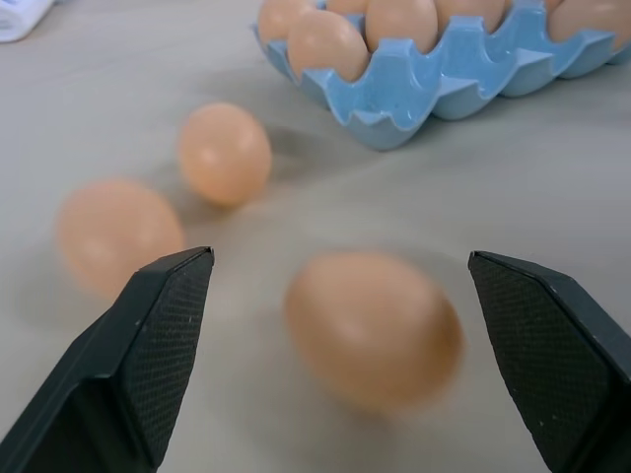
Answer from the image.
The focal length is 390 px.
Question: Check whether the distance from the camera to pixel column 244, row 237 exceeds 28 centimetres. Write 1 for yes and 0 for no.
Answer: 0

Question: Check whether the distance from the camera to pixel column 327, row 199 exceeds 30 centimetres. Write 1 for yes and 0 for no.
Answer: 0

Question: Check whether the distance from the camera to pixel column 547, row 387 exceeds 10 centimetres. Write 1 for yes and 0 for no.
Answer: 0

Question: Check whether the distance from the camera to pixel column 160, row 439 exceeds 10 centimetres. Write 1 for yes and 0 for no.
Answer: 0

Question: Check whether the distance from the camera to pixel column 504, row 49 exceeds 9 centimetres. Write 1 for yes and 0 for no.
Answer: 1

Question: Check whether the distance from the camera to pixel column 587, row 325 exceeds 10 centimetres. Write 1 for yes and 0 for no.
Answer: 0

